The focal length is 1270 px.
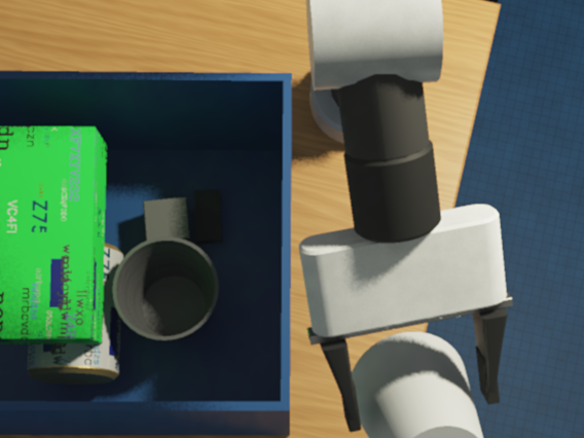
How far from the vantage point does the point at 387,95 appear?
701 mm

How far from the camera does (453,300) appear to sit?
762 mm

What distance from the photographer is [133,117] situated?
1.058 metres

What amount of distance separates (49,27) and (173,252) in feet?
0.871

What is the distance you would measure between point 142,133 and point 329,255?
0.395 metres

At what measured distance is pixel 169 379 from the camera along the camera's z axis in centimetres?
108.2

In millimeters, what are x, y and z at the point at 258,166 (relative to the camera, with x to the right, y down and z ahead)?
(-30, -47, 1133)

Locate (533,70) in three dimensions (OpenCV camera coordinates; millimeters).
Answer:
(401, -247, 2098)

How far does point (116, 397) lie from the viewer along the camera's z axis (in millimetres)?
1078

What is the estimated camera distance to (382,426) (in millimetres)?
782

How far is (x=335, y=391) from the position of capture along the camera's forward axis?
1.082m

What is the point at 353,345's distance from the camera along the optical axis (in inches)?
43.02

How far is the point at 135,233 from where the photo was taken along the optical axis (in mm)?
1116

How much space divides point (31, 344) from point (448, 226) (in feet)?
1.409

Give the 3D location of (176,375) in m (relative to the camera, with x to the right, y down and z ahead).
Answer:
(-0.099, 0.134, 1.083)
